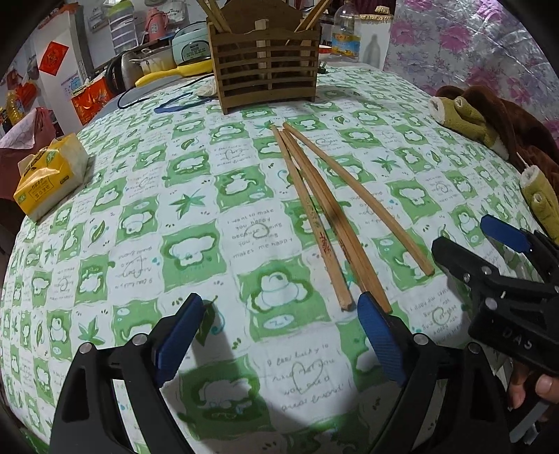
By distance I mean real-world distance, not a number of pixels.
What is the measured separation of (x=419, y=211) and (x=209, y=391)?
0.196m

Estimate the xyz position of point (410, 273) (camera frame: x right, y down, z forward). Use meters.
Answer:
(0.087, 0.024, 0.123)

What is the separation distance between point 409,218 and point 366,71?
0.568 m

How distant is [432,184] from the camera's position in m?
0.172

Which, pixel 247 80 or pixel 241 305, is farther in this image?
pixel 247 80

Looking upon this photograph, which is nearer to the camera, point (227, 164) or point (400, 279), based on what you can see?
point (400, 279)

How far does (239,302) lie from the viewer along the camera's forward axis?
0.382 feet

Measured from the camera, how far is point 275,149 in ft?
0.645

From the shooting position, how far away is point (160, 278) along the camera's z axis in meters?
0.123

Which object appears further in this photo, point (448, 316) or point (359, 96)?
point (359, 96)

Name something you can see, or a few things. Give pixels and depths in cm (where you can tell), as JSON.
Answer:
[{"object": "slatted wooden utensil holder", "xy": [265, 66], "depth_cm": 21.6}, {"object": "yellow tissue pack", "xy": [49, 178]}]

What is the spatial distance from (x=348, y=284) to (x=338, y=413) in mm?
75

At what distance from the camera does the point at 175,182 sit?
0.174 m

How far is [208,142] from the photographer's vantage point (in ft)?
0.681

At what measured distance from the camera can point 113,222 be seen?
0.492 ft

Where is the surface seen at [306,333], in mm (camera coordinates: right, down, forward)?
(14, 51, 106)

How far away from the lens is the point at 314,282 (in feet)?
0.403

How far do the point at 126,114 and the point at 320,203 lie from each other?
45.5 cm
